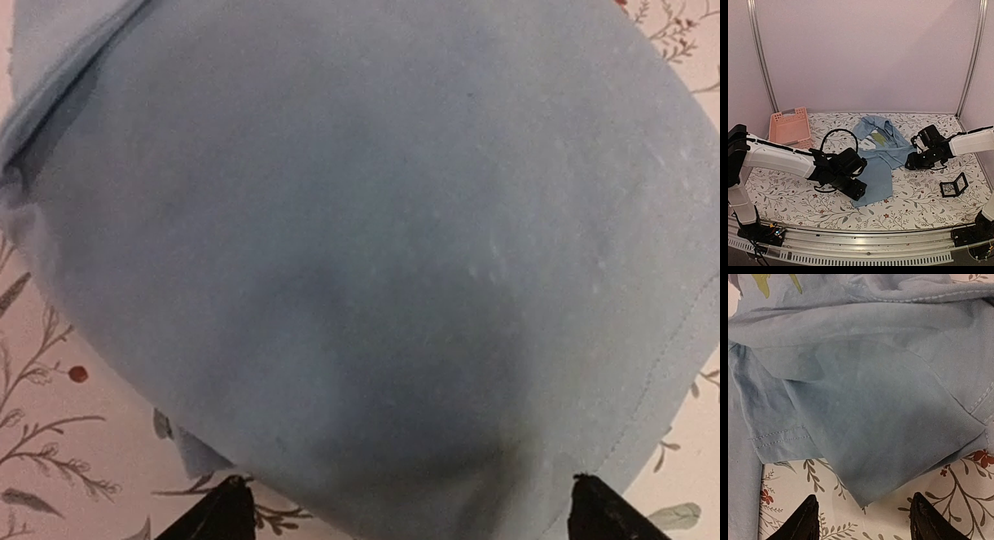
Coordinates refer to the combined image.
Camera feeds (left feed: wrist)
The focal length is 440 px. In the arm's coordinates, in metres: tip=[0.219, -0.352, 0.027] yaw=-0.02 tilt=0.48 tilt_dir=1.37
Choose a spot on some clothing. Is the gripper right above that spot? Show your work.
Clothing: at (388, 233)
Spot straight below the gripper: (404, 464)
Offset right in the image ≈ -0.003 m
Offset up in the image ≈ 0.065 m
Image right, in the arm's axes = (cos(yaw), sin(yaw)) = (cos(-0.02), sin(-0.02)) = (1.000, -0.020)
Image up, in the arm's axes = (-sin(yaw), cos(yaw)) = (0.020, 1.000)
Move = offset right × image right + offset up × image up = -0.003 × (1.000, -0.020) + 0.065 × (0.020, 1.000) = (-0.002, 0.065) m
New position = tip + move = (0.219, -0.352) + (-0.002, 0.065) = (0.217, -0.287) m
Length of the move = √((-0.002)² + 0.065²) = 0.065 m
Lined up (within 0.02 m)? 0.065 ≥ 0.02, so no
